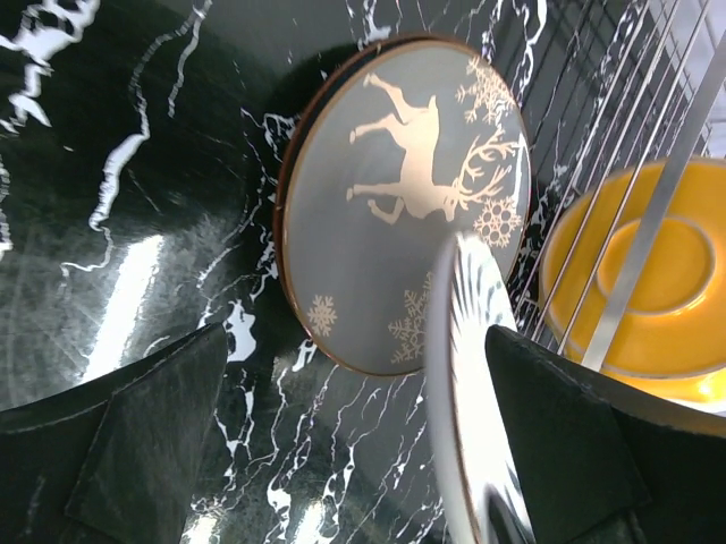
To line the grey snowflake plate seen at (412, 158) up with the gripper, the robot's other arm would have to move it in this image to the left.
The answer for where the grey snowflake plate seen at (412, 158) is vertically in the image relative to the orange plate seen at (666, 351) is up.
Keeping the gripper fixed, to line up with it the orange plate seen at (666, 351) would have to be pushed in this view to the left.
